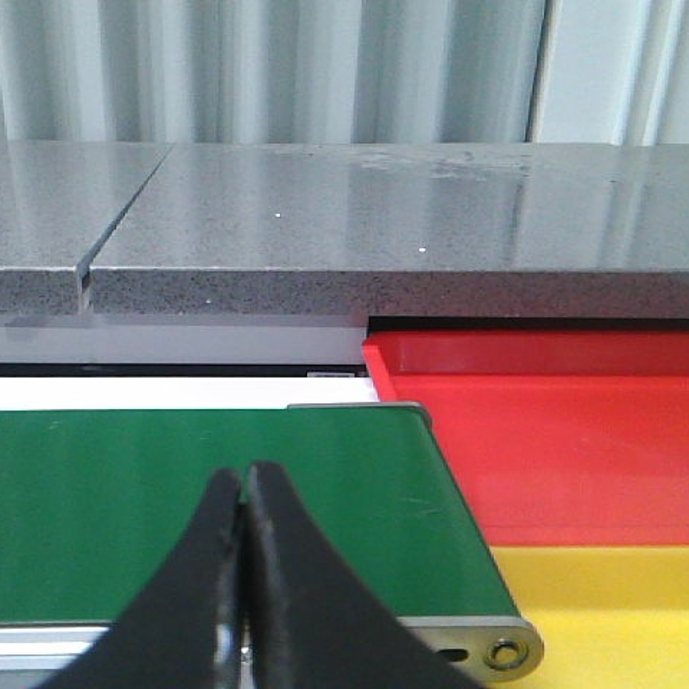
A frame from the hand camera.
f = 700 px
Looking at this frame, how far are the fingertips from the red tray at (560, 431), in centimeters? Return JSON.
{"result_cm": 43.6}
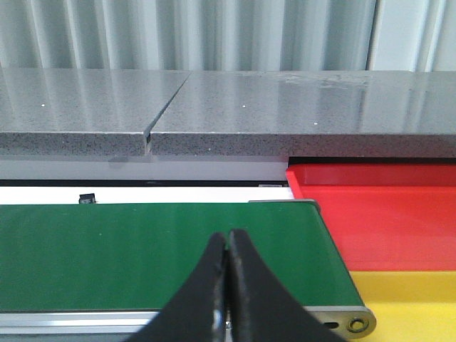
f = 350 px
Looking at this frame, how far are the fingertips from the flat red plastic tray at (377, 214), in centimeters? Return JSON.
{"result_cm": 42.8}
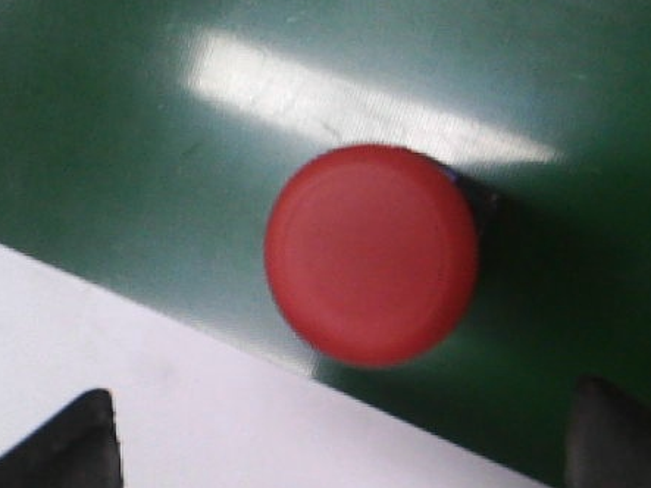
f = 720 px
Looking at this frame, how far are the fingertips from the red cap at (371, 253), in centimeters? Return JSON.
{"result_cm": 3.0}
